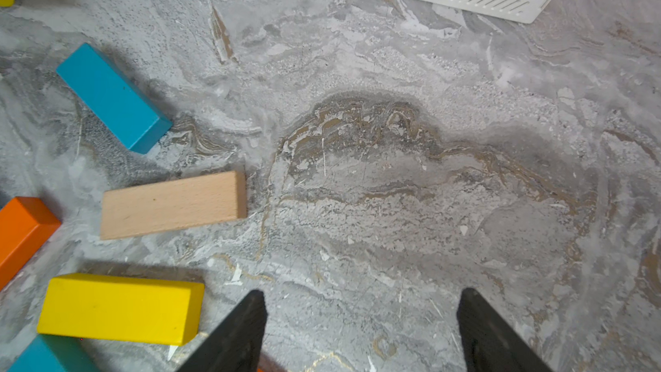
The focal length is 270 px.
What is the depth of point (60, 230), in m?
0.195
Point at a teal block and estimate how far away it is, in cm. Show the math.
Position in the image: (110, 95)
Edges: (70, 55), (156, 142)
Apparent size = sqrt((156 - 70)**2 + (142 - 55)**2) = 122 px
Real size ~ 9.4 cm
Depth = focal length * real size / apparent size = 270 * 9.4 / 122 = 20.8 cm
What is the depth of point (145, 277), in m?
0.186
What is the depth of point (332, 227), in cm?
19.0
